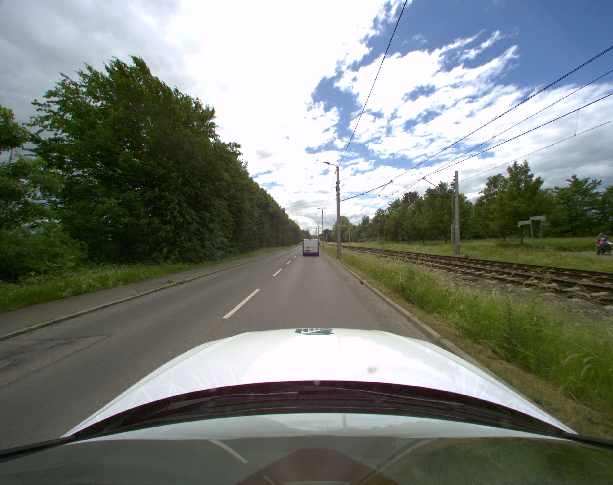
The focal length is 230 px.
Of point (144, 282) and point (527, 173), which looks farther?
point (527, 173)

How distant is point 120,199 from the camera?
12637mm

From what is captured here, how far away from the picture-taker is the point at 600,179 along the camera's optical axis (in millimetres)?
41791

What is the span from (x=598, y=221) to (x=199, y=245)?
6242 cm

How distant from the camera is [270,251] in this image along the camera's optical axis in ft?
130

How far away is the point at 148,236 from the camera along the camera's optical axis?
45.1ft

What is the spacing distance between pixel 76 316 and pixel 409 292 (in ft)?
26.3

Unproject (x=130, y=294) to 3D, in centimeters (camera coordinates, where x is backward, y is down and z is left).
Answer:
(-762, 174, 599)

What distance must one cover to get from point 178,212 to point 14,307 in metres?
11.1

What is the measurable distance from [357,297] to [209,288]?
17.2 feet

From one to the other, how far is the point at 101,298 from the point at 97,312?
166 cm

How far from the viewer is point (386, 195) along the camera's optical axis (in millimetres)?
22083

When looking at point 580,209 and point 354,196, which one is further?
point 580,209

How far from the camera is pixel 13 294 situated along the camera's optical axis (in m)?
5.79

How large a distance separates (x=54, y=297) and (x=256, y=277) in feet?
20.2

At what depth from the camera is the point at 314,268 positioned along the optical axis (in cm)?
1361

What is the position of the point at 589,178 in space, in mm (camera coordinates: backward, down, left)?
(-42184, -11416, -51255)

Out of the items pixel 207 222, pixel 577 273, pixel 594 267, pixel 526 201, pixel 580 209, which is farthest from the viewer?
pixel 580 209

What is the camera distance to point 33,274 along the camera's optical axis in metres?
7.26

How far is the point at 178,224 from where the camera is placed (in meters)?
15.6

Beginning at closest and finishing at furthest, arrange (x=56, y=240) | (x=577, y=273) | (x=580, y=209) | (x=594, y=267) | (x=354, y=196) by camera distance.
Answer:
(x=56, y=240)
(x=577, y=273)
(x=594, y=267)
(x=354, y=196)
(x=580, y=209)

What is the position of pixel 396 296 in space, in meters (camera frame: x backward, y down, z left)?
(-6.03, 1.44, -2.24)

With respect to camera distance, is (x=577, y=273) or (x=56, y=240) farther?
(x=577, y=273)
